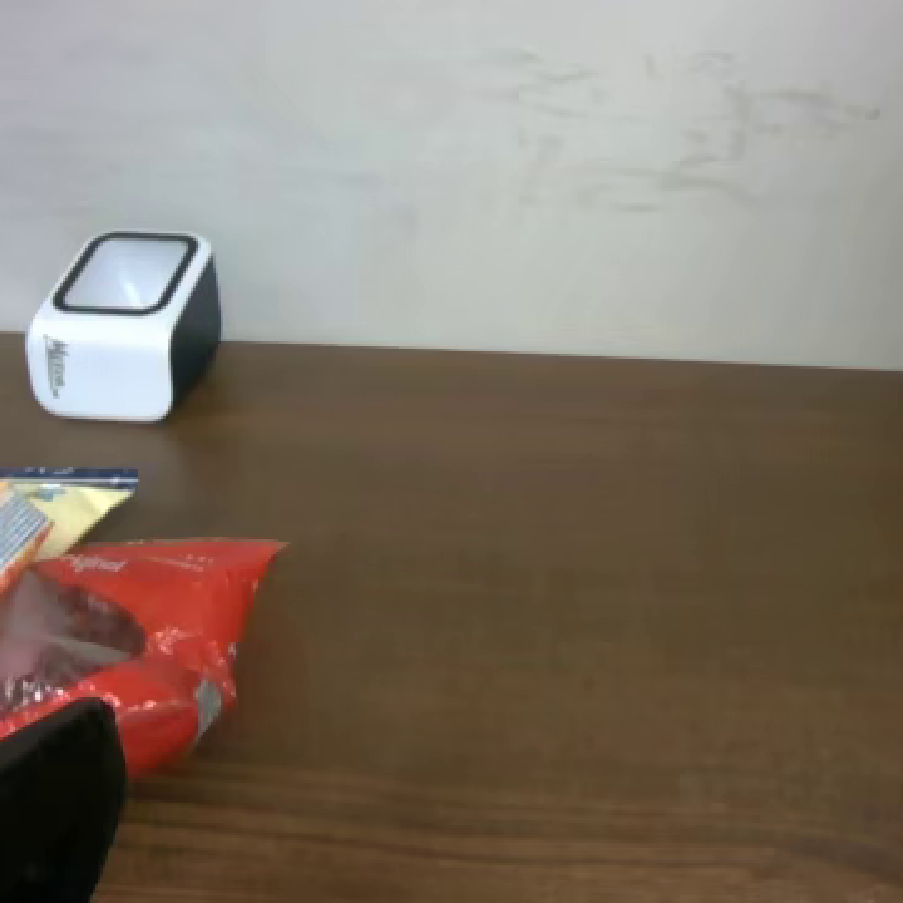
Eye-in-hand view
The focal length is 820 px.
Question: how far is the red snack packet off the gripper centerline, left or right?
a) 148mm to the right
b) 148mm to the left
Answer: b) 148mm to the left

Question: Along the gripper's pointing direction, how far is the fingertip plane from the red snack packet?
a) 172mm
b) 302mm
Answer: a) 172mm

